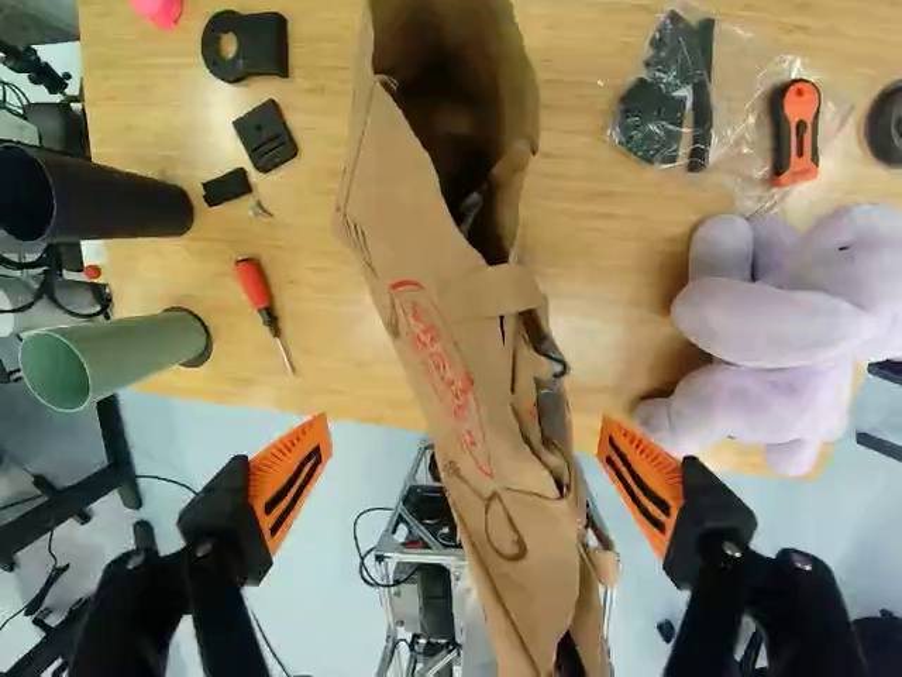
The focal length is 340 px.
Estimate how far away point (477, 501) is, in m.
0.31
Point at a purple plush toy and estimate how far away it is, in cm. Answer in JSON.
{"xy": [787, 306], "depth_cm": 26.7}
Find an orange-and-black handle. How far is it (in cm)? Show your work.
Location: (794, 99)
Edge pixels: (796, 79), (796, 182)
Size in pixels = 182 - 79 = 103 px
True size: about 10.4 cm
Distance = focal length * true size / size in pixels = 340 * 10.4 / 103 = 34.3 cm
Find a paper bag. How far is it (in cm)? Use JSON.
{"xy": [446, 233], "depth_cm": 15.5}
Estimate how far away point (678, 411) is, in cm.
40.2
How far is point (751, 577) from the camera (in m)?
0.10
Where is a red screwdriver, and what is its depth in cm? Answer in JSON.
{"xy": [248, 268], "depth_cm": 43.9}
